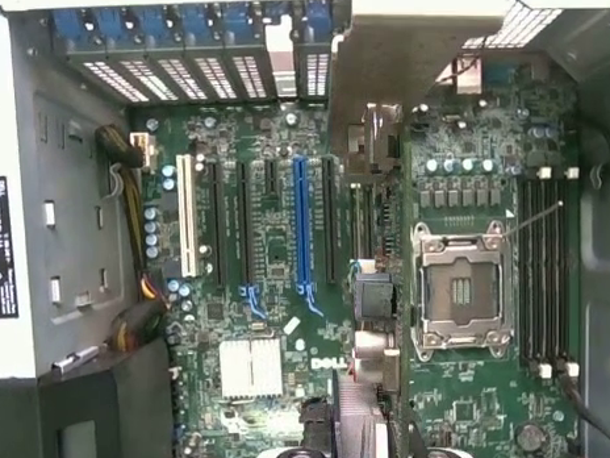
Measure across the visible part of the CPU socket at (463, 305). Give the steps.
Physical size ≈ 8.3 cm
Opposite edges: (462, 235), (464, 347)
Size in pixels = √((464 − 462)² + (347 − 235)²) = 112 px
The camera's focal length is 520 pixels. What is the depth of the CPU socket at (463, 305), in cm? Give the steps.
Distance from the camera = focal length × physical size / size in pixels = 520 × 8.3 / 112 = 38.5 cm
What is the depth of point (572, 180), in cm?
37.8
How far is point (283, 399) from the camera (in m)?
0.383
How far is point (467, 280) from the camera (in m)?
0.382
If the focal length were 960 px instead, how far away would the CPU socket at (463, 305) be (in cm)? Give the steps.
Distance from the camera = focal length × physical size / size in pixels = 960 × 8.3 / 112 = 71.1 cm
